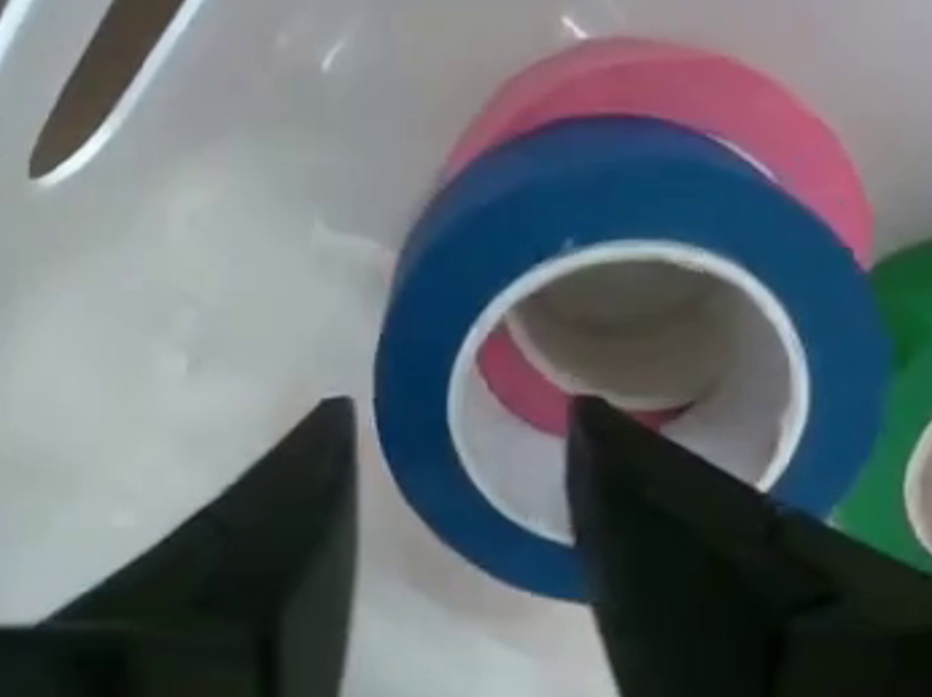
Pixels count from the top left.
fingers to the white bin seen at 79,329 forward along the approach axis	1.8 in
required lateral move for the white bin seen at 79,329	Left
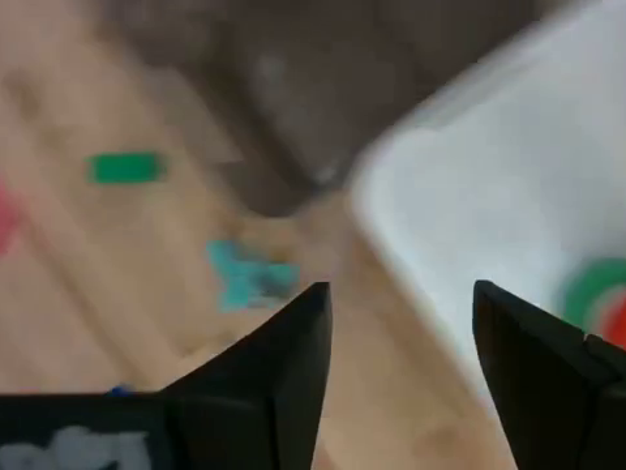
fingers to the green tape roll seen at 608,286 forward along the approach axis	4.9 in
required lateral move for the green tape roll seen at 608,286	Right
